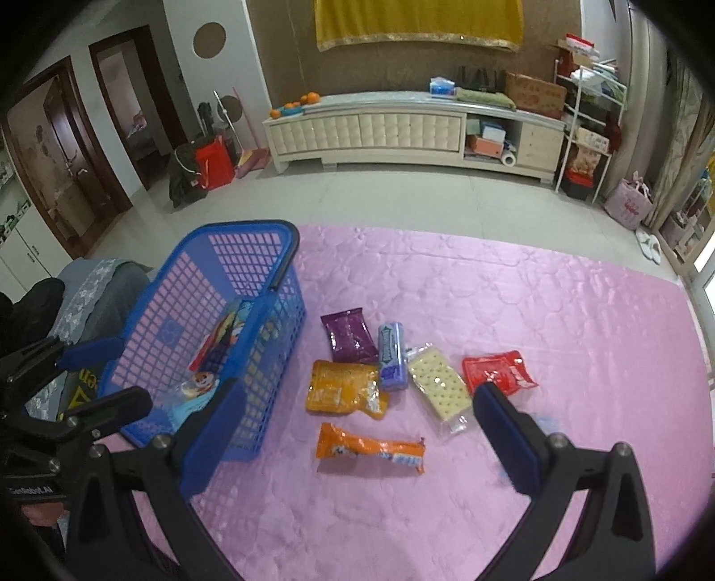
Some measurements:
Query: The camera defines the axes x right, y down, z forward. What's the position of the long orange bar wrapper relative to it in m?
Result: (0.011, 0.131, 0.221)
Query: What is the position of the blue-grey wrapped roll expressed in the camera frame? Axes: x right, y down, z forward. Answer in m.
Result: (0.035, 0.057, 0.282)
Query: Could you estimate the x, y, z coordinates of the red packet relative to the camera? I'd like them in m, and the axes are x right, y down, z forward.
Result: (0.154, 0.074, 0.267)
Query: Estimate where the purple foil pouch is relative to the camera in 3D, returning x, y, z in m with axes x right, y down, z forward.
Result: (-0.012, 0.037, 0.322)
